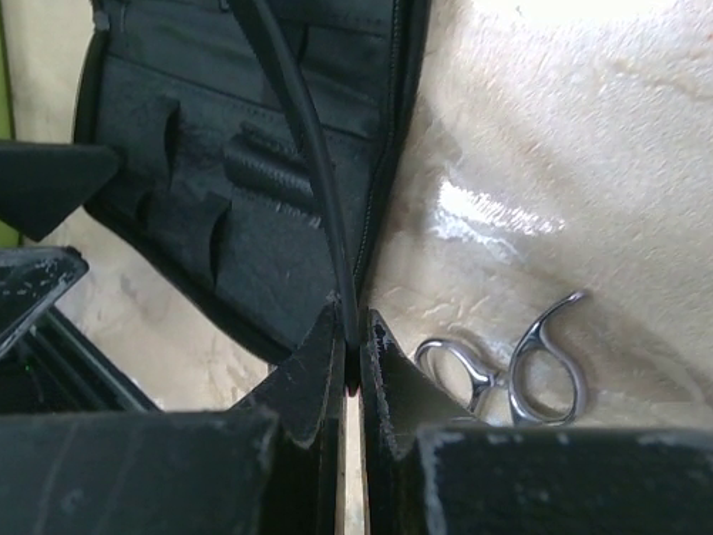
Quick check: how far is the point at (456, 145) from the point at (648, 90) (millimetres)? 56
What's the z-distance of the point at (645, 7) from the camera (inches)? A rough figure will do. 5
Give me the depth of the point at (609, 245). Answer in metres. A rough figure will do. 0.14
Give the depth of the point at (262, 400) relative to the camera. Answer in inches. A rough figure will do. 3
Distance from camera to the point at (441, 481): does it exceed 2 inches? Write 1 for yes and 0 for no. 0
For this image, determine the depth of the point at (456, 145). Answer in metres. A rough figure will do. 0.17
